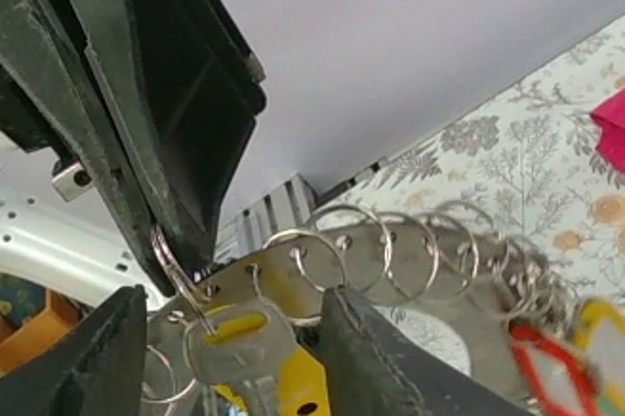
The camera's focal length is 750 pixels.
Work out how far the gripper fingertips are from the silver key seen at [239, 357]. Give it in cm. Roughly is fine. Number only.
3
